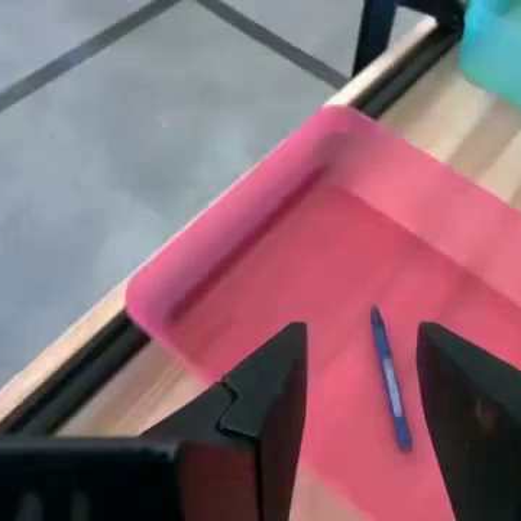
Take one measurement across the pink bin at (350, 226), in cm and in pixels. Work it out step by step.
Physical size ≈ 19.0 cm
Edge pixels: (326, 479), (497, 200)
Apparent size = √((497 − 326)² + (479 − 200)²) = 327 px
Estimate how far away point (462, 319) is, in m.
0.311
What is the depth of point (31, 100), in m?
1.441
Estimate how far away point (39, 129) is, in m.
1.391
